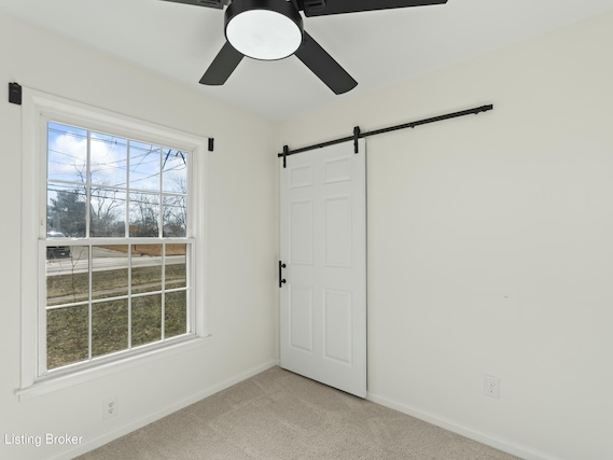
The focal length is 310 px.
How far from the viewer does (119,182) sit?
7.48ft

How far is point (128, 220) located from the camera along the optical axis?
91.4 inches

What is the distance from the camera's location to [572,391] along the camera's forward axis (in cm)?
181

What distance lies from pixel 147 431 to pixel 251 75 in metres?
2.72

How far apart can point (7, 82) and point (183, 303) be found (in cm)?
184

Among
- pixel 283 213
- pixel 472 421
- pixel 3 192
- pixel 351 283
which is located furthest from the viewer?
pixel 283 213

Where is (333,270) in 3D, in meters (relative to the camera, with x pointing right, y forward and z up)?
(0.25, 2.86, -0.37)

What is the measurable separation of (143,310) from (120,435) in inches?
32.8

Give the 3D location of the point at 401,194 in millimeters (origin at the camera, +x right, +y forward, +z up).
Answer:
(756, 2490, 284)

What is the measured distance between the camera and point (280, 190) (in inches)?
130

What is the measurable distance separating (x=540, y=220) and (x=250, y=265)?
2367mm

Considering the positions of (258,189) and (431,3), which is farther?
(258,189)

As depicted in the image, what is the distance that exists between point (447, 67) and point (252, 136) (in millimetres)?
1817

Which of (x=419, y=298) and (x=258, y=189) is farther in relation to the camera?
(x=258, y=189)

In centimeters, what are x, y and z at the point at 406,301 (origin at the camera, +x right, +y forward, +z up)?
(79, 245, -56)

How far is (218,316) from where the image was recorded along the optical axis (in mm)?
2799

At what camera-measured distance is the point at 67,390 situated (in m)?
1.93

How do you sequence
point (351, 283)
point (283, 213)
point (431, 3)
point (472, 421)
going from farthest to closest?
point (283, 213) → point (351, 283) → point (472, 421) → point (431, 3)

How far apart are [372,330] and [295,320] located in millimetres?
852

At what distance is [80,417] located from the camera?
1967 millimetres

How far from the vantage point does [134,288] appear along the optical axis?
7.72 feet

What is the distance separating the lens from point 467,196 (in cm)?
219

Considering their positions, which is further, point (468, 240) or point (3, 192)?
point (468, 240)
